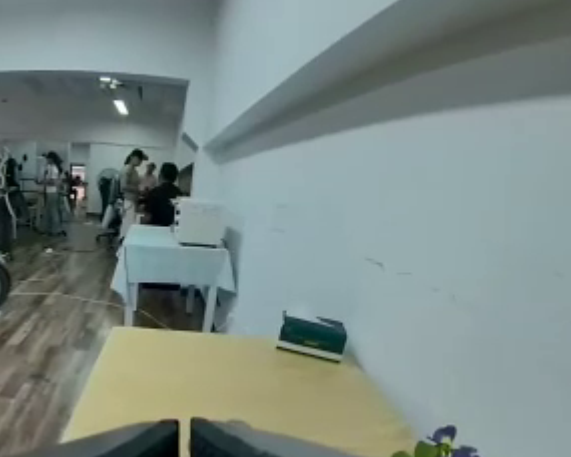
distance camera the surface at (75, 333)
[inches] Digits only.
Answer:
62.5
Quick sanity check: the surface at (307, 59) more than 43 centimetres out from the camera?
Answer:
yes
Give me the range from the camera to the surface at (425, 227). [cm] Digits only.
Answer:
62.3
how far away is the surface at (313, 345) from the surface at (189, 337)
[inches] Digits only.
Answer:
11.6
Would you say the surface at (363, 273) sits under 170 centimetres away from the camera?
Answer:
yes
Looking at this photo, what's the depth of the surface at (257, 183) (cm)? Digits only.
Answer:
159.4
